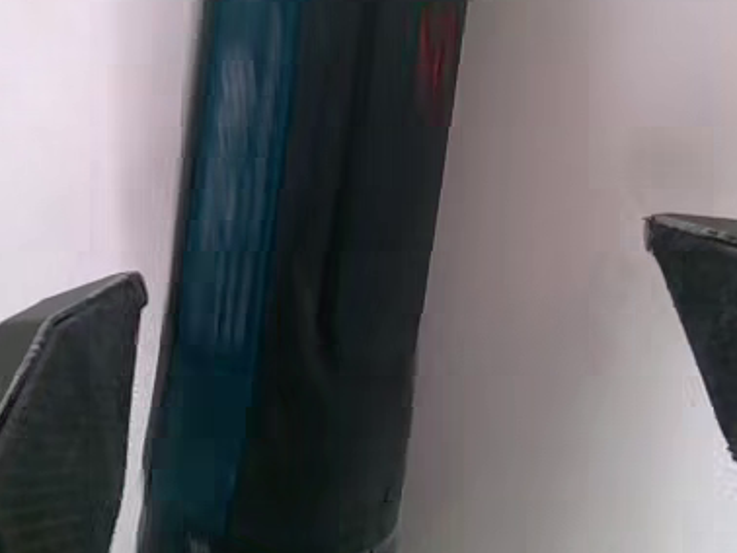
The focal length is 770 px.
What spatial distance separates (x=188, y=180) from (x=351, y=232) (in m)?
0.023

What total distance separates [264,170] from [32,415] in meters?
0.040

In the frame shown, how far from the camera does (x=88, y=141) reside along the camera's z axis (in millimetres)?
126

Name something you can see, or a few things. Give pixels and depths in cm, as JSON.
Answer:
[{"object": "black cylindrical electric screwdriver", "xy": [310, 162], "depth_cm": 9.3}]

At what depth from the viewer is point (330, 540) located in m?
0.104

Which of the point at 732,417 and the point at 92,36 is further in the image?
the point at 92,36

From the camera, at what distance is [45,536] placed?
0.235 feet

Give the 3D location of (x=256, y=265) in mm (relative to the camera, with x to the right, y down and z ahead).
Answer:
(-14, -1, 92)

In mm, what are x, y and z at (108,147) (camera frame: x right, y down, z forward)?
(-44, -22, 125)

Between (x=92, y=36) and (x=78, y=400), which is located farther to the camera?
(x=92, y=36)

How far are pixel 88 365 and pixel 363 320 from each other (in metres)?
0.034

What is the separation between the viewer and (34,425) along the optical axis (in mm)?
71

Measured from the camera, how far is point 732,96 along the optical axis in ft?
0.369

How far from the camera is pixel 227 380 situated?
9.5 cm

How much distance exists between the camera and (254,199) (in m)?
0.094

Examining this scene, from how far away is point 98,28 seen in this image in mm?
121
